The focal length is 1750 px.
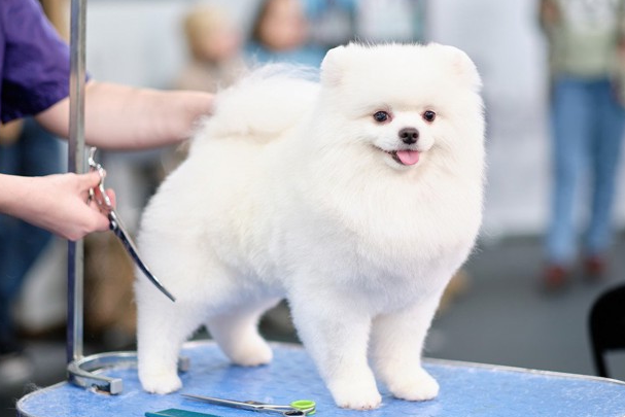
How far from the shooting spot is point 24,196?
2.52 meters

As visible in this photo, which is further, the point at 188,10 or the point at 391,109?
the point at 188,10

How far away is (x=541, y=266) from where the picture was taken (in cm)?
1091

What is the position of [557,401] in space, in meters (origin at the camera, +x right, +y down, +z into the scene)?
(0.39, 0.30, 2.76)

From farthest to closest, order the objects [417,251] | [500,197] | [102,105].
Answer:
1. [500,197]
2. [102,105]
3. [417,251]

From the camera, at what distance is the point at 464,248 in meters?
2.61

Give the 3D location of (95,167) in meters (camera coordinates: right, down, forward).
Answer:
(-0.36, -0.07, 2.87)

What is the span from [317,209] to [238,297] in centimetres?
44

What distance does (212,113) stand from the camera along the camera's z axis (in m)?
3.11

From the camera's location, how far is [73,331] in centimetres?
304

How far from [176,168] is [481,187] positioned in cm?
64

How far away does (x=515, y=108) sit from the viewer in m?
12.1

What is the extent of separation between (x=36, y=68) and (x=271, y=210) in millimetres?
669

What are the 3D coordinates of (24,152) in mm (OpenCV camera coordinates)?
(-1169, -225, 7106)

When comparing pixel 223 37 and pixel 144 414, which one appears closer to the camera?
pixel 144 414

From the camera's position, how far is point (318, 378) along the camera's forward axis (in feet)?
10.1

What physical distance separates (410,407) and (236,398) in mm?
290

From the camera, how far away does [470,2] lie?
39.0 ft

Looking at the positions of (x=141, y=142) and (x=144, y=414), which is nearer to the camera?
(x=144, y=414)

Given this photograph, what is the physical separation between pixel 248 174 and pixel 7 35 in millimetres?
541

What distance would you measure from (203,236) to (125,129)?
44 centimetres

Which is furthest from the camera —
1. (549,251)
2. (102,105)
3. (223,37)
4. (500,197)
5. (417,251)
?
(500,197)

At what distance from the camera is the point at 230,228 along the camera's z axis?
2.80 metres
